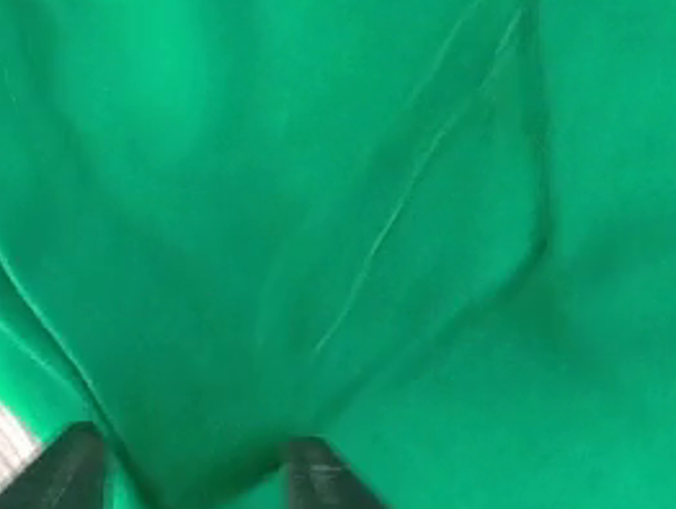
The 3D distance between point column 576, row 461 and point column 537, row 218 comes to 3.8 cm.
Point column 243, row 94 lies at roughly 15.5 cm from the camera.
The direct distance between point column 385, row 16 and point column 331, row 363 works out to 5.3 cm.
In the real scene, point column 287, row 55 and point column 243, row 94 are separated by 0.9 cm, point to point.
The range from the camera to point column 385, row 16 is 14.6 cm.
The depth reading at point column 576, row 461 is 16.0 cm.
